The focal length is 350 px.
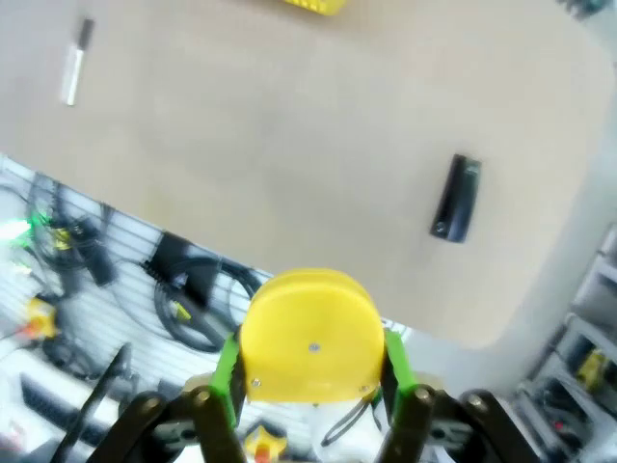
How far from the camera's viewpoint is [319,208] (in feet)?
1.54

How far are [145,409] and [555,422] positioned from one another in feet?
7.54

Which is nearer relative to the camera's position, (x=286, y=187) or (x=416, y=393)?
(x=416, y=393)

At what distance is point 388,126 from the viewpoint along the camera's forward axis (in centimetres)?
43.5

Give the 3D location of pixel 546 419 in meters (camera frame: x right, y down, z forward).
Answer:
(1.311, 0.985, 1.424)

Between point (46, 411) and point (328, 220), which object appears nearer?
point (328, 220)

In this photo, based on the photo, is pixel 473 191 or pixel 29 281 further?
pixel 29 281

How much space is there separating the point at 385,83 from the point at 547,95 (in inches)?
10.42

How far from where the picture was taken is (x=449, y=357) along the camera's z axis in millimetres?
1625

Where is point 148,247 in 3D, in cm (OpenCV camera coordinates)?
(-31.3, 1.4, 64.0)

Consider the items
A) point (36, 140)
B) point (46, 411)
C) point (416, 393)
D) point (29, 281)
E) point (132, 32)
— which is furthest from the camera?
point (46, 411)

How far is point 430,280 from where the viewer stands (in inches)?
19.90

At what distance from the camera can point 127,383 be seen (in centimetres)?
74.9

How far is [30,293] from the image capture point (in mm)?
666

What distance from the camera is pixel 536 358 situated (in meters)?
1.66

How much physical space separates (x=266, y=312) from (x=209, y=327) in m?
0.56

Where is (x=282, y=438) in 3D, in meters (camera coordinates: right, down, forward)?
(-0.061, 0.479, 0.753)

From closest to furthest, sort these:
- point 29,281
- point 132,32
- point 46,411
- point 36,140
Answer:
point 132,32 → point 36,140 → point 29,281 → point 46,411

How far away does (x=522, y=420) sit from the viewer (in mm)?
1598

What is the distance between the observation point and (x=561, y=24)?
0.37 meters

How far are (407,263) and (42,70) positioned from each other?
653mm

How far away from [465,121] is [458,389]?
1.73 meters
